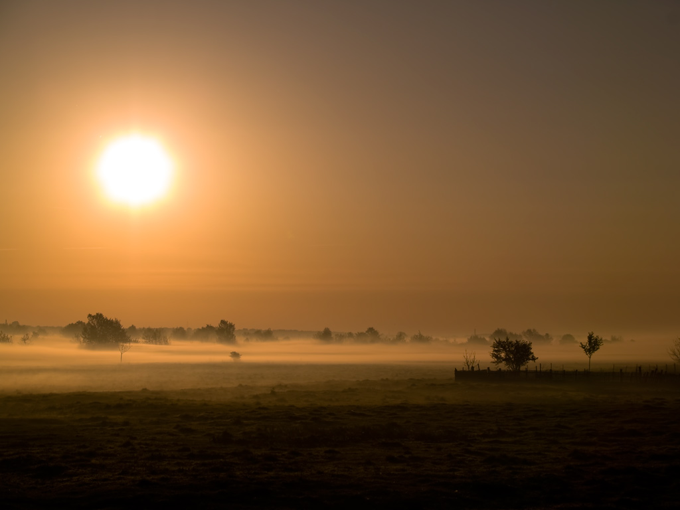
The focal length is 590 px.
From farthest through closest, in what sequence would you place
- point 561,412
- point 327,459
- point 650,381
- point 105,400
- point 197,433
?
point 650,381
point 105,400
point 561,412
point 197,433
point 327,459

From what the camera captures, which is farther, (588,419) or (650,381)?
(650,381)

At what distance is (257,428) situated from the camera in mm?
37188

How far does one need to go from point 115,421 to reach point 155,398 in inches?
650

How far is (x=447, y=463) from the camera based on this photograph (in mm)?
27500

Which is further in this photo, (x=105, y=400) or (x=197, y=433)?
(x=105, y=400)

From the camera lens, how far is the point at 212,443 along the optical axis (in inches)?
1280

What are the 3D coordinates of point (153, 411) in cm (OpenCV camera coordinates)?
(-1456, 1223, 4641)

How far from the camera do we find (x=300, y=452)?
30.2 m

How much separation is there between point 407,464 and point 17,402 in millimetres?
39510

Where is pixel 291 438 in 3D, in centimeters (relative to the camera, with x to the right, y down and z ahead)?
(-280, 1055, 3409)

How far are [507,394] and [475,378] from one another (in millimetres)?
13025

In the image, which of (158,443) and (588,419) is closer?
(158,443)

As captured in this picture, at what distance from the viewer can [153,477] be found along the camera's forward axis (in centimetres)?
2431

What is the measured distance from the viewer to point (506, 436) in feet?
115

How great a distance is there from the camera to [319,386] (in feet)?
247

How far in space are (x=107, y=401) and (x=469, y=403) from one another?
32075 mm

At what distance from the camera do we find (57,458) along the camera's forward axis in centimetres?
2752

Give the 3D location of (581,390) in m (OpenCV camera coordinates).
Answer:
(25.78, 14.43, 63.41)

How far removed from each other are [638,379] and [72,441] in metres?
63.9

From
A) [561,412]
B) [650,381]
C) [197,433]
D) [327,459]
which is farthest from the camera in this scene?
[650,381]

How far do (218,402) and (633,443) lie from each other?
1410 inches

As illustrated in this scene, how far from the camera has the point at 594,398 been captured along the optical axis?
2140 inches
